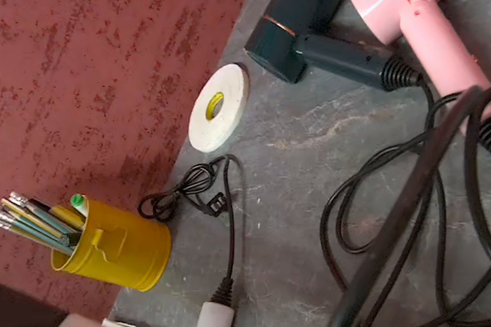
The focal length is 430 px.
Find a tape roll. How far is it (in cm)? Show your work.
Pixel: (220, 105)
Opposite edges: (198, 150), (240, 66)
Size in pixels = √((240 - 198)² + (150 - 66)²) = 94 px
Real size ≈ 12.3 cm
Distance = focal length × real size / size in pixels = 430 × 12.3 / 94 = 56.3 cm
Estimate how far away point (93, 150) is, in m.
0.639
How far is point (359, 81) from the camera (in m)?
0.403
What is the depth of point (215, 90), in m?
0.613
